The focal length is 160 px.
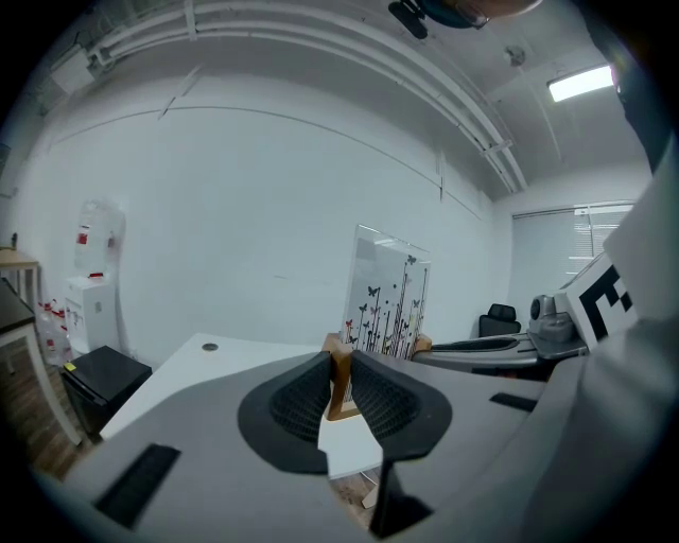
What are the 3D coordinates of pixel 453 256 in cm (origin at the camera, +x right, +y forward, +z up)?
(111.1, 136.4, 16.5)

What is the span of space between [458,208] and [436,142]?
0.76 metres

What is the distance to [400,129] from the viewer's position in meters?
1.11

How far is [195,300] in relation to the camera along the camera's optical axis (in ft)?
2.40

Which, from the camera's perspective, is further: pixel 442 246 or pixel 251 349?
pixel 442 246

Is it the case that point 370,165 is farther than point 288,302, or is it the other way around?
point 370,165

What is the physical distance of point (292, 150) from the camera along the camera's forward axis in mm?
849

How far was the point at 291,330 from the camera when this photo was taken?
926 mm

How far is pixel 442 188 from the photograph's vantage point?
4.208 feet

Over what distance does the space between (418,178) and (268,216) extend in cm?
123.6

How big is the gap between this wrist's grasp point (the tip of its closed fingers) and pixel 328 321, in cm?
93.2

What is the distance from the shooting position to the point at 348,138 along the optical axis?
96.3cm

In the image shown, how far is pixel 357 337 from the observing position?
11.2 cm

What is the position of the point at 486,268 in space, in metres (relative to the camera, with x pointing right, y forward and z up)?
(1.899, 1.642, 0.054)

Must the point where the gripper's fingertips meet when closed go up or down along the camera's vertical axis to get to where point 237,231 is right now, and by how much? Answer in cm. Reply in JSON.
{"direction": "up", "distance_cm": 28.5}

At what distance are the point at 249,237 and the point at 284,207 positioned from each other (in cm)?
26.3

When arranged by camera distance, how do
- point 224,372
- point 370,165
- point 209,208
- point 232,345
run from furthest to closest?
point 370,165 > point 209,208 > point 232,345 > point 224,372

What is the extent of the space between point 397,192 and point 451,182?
82.2 centimetres

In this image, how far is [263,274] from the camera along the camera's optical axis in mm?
857

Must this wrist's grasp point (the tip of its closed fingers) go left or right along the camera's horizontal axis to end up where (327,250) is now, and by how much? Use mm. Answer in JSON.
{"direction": "left", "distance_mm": 81}

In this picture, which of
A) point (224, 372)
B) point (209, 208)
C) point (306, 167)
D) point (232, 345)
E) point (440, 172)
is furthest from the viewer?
point (440, 172)

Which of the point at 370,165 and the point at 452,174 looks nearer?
the point at 370,165

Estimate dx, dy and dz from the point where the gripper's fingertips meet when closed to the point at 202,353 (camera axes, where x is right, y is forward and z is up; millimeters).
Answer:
(-529, 350, -254)

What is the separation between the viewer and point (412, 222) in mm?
1169

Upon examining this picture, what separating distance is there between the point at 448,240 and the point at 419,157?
2.674 feet

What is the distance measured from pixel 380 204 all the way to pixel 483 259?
162.2 centimetres

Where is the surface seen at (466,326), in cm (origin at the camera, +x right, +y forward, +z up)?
(148.5, 153.9, -62.3)
